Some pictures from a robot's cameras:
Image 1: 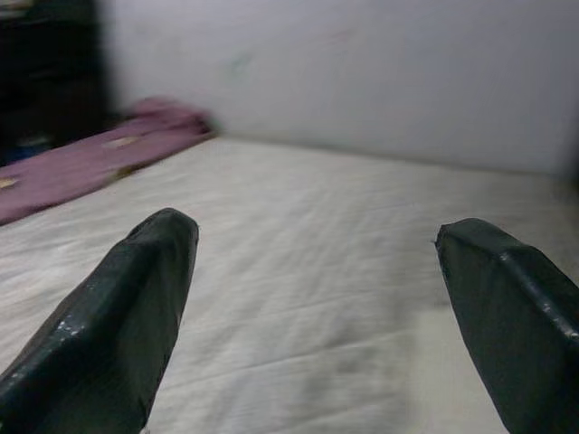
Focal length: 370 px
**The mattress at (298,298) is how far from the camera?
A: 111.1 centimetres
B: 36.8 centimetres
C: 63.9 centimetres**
C

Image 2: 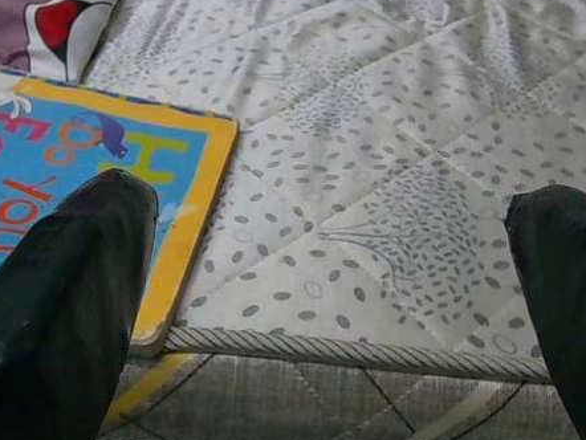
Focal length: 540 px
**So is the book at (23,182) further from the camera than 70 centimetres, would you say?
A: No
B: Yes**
A

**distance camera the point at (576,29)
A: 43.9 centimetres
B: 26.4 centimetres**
A

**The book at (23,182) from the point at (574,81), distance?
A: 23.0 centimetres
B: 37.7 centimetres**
B

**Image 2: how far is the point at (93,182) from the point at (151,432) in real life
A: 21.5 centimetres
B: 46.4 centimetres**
A

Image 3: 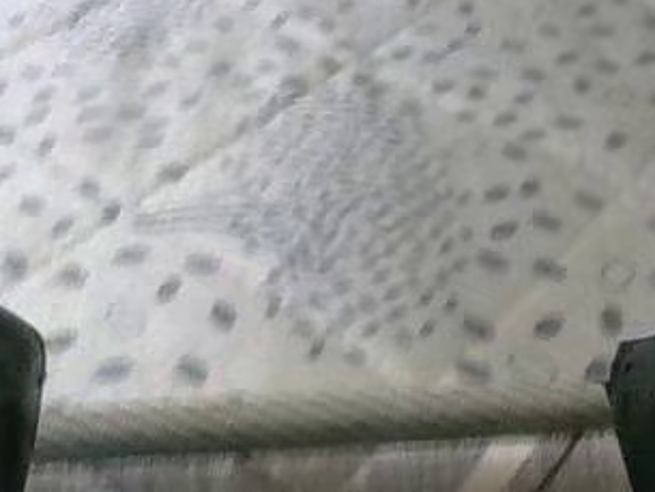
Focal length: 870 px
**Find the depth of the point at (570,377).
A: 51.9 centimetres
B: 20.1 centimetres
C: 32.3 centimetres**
B

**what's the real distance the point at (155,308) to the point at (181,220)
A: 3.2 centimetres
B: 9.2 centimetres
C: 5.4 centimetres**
A

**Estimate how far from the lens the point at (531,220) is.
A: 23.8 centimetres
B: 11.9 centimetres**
A

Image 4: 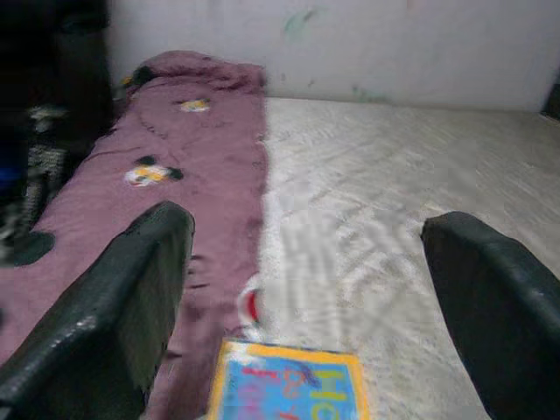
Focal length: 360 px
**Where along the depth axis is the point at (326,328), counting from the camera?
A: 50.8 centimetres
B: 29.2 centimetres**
A

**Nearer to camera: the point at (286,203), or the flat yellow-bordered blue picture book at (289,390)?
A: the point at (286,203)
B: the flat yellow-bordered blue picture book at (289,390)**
B

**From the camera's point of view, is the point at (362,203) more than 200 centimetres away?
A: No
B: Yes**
A

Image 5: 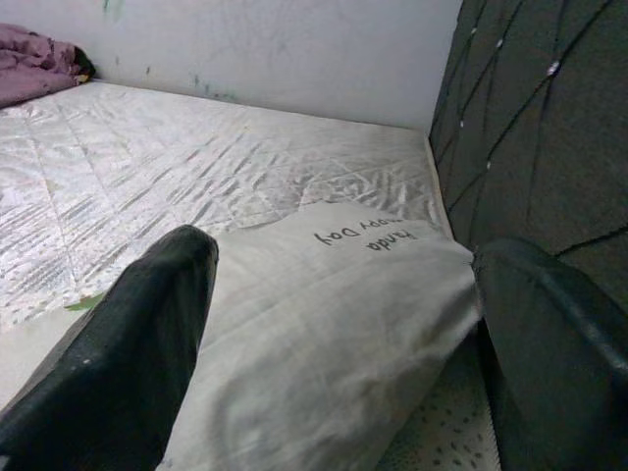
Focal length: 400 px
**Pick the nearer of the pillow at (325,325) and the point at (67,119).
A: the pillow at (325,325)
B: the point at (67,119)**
A

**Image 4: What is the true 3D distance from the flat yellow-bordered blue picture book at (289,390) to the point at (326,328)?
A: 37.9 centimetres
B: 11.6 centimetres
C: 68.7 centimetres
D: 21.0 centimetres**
B

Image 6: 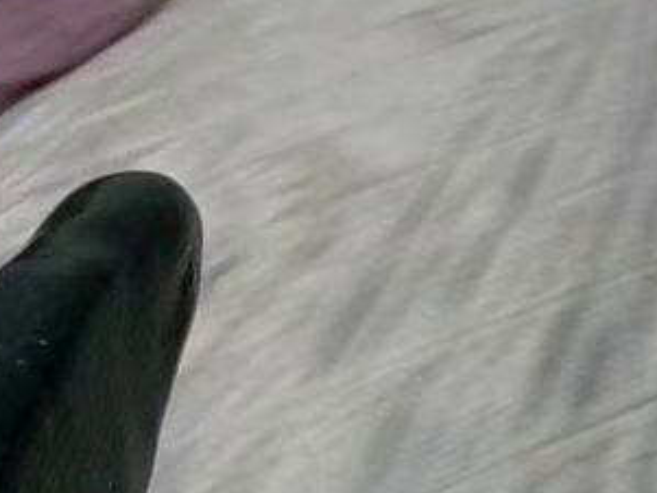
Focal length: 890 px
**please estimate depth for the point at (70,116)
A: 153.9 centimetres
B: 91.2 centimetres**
B

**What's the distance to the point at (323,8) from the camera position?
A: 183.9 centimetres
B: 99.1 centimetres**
B

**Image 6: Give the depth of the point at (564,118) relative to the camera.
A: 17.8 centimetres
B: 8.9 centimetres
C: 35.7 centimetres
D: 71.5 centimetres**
D

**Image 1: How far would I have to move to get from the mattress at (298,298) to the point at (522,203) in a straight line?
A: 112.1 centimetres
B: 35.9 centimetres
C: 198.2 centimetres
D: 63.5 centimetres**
D

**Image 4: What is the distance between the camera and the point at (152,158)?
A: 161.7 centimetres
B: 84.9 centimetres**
B

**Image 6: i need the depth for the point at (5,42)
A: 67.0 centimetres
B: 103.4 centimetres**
B

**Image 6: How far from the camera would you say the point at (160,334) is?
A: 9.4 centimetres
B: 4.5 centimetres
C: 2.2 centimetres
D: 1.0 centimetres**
A

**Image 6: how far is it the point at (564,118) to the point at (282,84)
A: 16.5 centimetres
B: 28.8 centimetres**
B

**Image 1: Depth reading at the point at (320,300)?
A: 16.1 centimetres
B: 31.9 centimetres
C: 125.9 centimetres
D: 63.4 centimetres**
D

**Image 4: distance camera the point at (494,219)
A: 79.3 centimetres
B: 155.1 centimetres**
A

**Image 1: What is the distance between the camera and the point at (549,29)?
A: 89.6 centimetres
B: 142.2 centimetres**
A

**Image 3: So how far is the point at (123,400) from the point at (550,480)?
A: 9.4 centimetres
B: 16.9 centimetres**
A

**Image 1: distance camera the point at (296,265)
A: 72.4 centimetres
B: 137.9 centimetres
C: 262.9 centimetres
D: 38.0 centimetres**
A

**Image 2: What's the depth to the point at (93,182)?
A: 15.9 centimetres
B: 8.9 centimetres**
B

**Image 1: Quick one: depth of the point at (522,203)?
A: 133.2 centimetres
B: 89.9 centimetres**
B

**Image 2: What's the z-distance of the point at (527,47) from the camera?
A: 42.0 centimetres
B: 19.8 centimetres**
A

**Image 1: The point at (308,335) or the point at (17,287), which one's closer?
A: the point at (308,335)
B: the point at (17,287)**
A

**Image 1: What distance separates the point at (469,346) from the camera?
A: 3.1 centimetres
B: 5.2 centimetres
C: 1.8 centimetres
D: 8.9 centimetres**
D

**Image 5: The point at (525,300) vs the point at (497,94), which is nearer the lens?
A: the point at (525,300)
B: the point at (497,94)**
A

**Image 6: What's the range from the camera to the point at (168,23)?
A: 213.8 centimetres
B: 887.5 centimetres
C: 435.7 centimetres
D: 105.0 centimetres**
D

